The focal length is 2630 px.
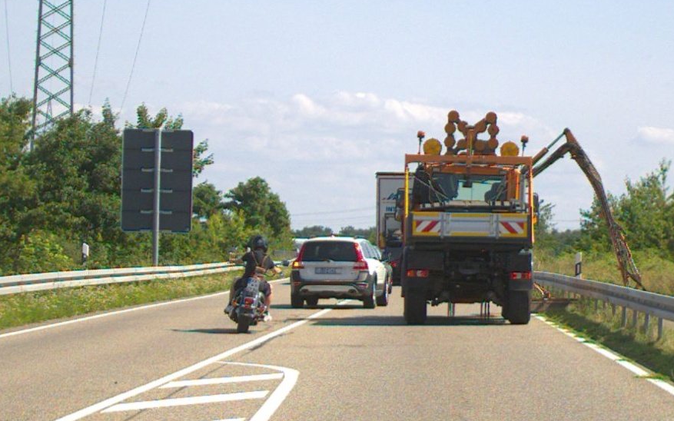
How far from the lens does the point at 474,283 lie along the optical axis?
45941 mm

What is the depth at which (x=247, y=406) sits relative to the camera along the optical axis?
2259cm

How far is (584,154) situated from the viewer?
51.5 meters

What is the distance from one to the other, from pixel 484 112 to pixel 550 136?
4.24 ft

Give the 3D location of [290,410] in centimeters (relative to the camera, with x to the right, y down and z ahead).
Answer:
(-40, 168, 2225)

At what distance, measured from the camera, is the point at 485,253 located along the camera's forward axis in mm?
46040

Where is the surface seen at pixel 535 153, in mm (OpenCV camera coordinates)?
(3601, -1033, 47772)

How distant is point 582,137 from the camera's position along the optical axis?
5165 centimetres

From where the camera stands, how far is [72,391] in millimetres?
24601

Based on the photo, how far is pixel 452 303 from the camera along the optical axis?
45641 millimetres

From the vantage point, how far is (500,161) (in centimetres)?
4843

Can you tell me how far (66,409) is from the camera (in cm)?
2224

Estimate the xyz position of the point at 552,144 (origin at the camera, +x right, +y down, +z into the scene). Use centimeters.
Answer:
(371, -113, 4535)
